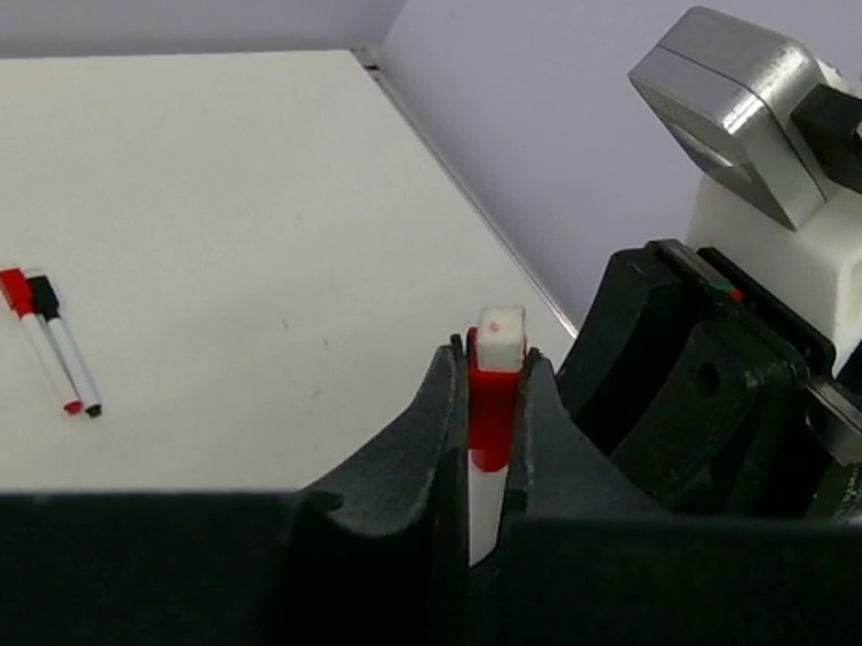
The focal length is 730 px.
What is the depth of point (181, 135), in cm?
63.6
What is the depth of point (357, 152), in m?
0.763
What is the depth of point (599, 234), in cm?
81.0
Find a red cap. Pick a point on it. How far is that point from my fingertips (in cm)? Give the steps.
Where the fingertips would meet: pixel (505, 370), depth ≈ 14.9 cm
Red cap: pixel (12, 282), depth ≈ 46.8 cm
Forward = object depth - fingertip depth = 46.8 - 14.9 = 31.9 cm
Right of the fingertips ≈ -33.3 cm
Down from the fingertips ≈ -1.8 cm
Straight-line distance = √(forward² + right² + down²) = √(31.9² + (-33.3)² + (-1.8)²) = 46.1 cm
